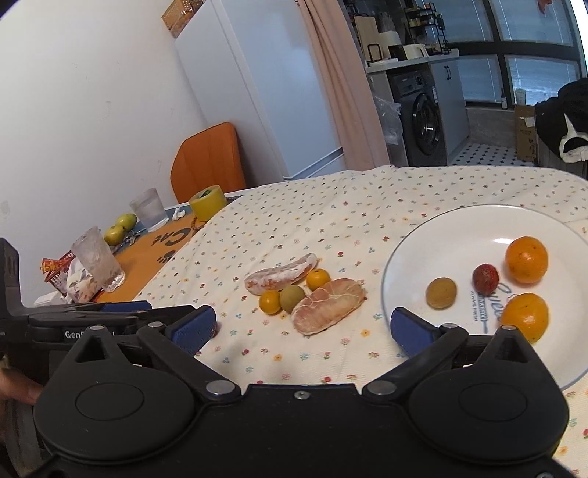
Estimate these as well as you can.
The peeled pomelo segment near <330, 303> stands 1.9 cm high.
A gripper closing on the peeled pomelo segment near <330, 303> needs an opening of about 3.6 cm.
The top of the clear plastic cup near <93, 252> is 11.5 cm above the table.
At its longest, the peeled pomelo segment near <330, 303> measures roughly 7.2 cm.
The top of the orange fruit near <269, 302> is 2.0 cm above the table.
